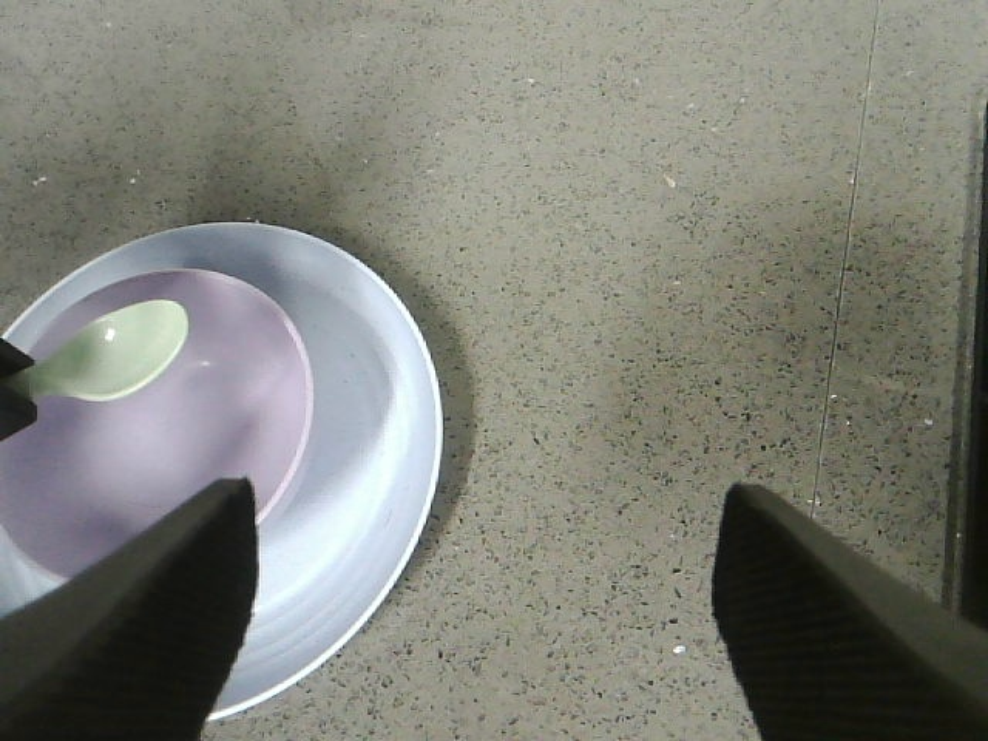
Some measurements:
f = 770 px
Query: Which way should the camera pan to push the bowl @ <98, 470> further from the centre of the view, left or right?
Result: right
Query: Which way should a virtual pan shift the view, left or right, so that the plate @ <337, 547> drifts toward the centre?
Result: left
